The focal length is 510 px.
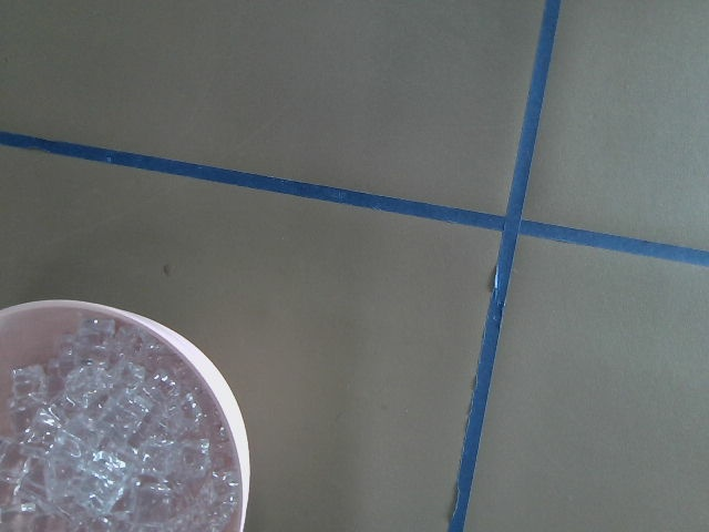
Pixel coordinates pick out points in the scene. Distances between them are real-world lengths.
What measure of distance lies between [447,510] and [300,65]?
12.89 inches

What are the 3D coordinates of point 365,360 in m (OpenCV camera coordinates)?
(0.006, 0.068, 0.359)

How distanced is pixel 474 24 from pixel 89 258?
1.053 feet

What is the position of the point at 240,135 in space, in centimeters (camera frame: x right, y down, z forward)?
(-8.2, -9.2, 36.6)

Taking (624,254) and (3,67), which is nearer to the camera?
(624,254)

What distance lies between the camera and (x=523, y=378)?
0.352 meters

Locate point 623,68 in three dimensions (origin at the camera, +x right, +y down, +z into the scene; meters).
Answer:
(0.182, -0.134, 0.349)

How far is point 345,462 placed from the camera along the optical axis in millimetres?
359

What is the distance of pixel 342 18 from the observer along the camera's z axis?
36.1 cm

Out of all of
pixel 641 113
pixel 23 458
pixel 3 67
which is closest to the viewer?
pixel 23 458

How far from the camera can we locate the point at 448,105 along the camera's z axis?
0.356 meters

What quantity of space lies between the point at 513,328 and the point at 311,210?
0.162 meters

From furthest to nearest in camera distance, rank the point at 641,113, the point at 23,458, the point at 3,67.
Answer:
the point at 3,67 → the point at 641,113 → the point at 23,458

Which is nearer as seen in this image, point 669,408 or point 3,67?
point 669,408

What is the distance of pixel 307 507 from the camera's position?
361 mm

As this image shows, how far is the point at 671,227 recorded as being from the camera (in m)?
0.346

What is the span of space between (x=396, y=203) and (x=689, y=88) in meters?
0.213

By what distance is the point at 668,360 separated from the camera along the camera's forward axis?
1.136 ft

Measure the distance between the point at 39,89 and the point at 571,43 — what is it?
1.253 feet

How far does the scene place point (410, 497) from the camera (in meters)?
0.356

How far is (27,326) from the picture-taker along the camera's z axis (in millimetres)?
300

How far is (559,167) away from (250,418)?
0.277m

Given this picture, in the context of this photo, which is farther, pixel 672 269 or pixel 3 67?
pixel 3 67
